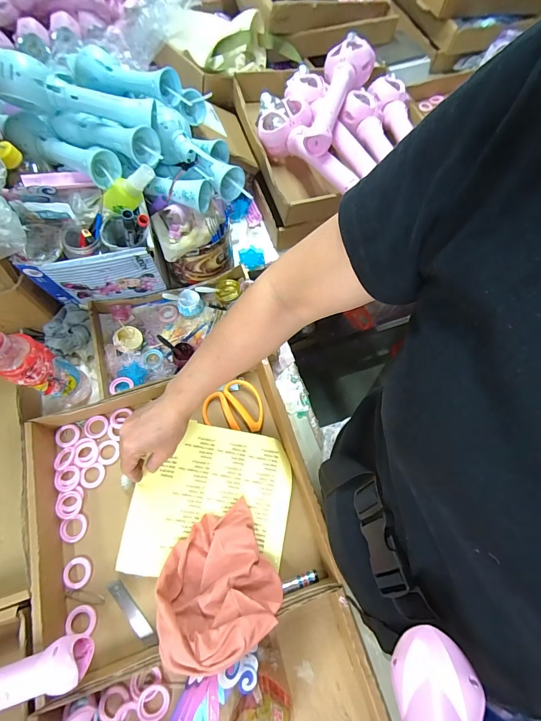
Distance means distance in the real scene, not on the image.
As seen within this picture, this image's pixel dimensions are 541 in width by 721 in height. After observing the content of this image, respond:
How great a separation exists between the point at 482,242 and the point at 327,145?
1.789 ft

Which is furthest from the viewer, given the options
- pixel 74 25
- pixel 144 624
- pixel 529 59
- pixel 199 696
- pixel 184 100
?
pixel 74 25

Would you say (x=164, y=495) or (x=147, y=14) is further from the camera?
(x=147, y=14)

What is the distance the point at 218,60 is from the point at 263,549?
3.083 feet

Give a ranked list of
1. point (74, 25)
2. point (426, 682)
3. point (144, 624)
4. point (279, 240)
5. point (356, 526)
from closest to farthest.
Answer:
point (426, 682) < point (356, 526) < point (144, 624) < point (279, 240) < point (74, 25)

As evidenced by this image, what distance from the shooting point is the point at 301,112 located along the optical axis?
26.00 inches

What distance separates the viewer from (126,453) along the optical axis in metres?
0.41

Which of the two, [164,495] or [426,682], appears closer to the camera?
[426,682]

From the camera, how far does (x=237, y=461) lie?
19.99 inches

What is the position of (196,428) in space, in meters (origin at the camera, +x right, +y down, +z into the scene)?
(-0.113, 0.104, 0.510)

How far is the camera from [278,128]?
65.5 cm

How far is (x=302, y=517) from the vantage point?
510 mm

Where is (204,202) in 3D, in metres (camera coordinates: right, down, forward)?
(-0.106, -0.253, 0.532)

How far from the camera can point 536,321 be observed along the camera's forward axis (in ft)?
0.48

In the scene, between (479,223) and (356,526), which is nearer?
(479,223)

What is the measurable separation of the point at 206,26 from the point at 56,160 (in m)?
0.52

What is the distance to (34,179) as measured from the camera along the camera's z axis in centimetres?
47.6

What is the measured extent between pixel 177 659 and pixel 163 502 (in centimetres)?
17.5

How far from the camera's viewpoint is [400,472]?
0.23m

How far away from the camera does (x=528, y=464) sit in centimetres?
15.1

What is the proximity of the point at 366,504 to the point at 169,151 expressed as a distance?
22.78 inches

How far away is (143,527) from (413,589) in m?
0.36

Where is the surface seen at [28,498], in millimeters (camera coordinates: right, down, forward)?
(-332, 190, 459)
